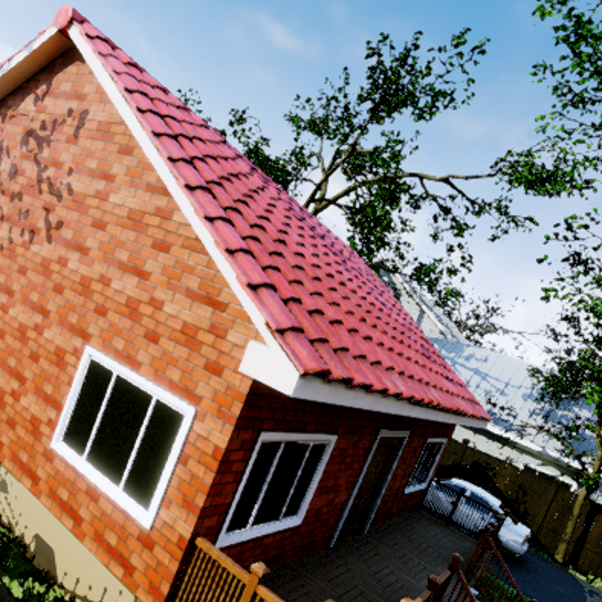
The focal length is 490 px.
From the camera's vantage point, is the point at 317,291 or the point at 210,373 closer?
the point at 210,373

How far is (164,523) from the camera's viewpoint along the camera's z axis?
4747mm

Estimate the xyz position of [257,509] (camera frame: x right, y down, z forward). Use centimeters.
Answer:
(-53, 253, 559)

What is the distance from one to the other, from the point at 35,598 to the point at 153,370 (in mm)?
2870

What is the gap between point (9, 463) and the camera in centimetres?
619

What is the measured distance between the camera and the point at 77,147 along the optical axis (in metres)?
7.00

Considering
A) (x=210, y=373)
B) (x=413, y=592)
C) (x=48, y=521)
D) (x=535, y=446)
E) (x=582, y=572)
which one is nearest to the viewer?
(x=210, y=373)

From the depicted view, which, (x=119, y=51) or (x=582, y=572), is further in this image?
(x=582, y=572)

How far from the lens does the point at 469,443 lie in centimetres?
2113

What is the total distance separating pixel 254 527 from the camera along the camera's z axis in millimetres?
5630

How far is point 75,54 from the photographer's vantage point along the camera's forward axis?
7521 mm

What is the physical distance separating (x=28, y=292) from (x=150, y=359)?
9.11 feet

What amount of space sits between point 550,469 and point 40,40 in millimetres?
21108

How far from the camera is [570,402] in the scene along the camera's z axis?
21.5 m

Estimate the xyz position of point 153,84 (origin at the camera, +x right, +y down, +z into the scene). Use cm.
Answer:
(-232, -330, 796)

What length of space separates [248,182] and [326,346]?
13.5 feet

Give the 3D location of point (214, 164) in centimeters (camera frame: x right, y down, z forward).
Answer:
(-122, -184, 701)

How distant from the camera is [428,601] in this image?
5.62 metres

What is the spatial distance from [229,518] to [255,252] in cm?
294

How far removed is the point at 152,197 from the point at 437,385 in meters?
6.22

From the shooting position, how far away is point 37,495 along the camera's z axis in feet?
19.0

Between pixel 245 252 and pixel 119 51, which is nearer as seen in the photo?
pixel 245 252

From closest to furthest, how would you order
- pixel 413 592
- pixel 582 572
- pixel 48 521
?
pixel 48 521 < pixel 413 592 < pixel 582 572
